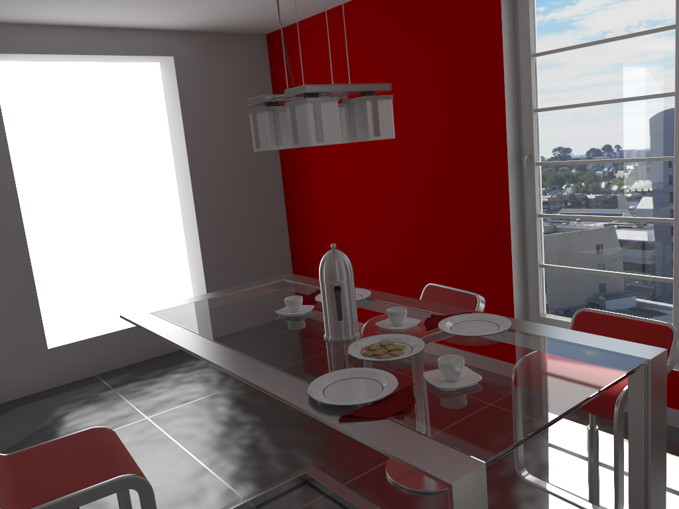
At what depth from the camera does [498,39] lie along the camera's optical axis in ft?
11.2

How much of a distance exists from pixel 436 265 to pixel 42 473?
9.67 ft

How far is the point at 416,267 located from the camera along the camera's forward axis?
4295 millimetres

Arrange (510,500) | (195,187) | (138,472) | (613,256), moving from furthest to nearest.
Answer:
(195,187), (613,256), (510,500), (138,472)

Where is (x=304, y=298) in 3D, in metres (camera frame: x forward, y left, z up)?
(2.28, 0.14, -0.17)

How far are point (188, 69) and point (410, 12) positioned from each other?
196cm

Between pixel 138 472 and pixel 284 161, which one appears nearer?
pixel 138 472

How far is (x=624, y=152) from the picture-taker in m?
3.08

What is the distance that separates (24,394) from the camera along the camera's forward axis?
14.0 ft

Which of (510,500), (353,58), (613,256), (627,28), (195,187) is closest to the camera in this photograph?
(510,500)

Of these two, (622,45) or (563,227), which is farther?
(563,227)

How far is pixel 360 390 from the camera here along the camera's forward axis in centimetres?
138

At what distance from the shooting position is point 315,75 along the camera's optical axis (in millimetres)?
4799

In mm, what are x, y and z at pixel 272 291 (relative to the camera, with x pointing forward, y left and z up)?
(2456, 281, -154)

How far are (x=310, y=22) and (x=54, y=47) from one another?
191 cm

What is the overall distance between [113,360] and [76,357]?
0.28 meters

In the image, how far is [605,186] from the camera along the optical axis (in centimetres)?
320

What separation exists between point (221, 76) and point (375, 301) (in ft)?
11.5

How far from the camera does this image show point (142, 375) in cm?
447

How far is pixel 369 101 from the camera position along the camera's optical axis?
1632 mm

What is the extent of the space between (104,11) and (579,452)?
3932mm

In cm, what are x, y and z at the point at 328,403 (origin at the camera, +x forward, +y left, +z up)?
(129, 2, -33)

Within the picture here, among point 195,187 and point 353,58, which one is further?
point 195,187
